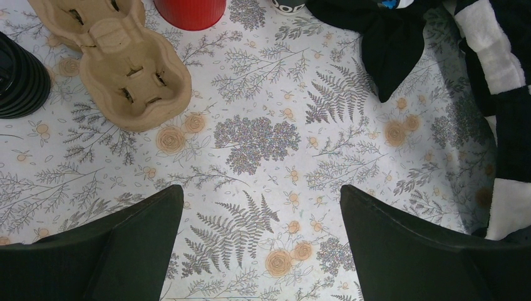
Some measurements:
### What's the depth to the tan pulp cup carrier at pixel <133, 71> in cm? Format: JSON
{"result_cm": 34.3}

### From the wrist camera view, is the tan pulp cup carrier at pixel <133, 71> on the gripper's left side? Format: JSON
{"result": true}

